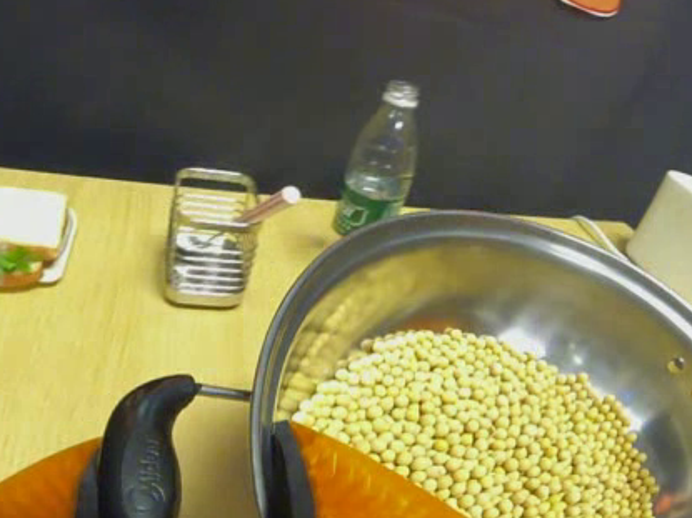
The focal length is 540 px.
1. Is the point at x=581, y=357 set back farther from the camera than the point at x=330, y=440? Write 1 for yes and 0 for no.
1
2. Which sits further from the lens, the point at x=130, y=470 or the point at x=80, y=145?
The point at x=80, y=145
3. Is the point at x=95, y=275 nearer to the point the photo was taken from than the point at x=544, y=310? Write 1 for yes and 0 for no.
0
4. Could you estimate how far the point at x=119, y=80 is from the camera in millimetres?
Approximately 622 millimeters
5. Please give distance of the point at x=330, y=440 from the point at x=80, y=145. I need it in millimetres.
Approximately 685 millimeters
